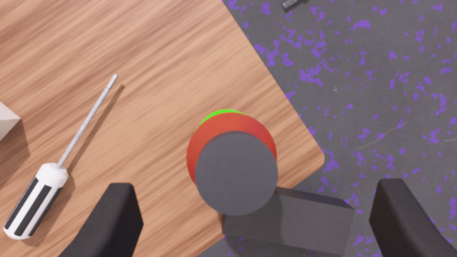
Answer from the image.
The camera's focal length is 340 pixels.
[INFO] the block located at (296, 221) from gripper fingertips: 11 cm
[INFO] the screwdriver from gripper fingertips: 16 cm
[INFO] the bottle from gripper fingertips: 2 cm
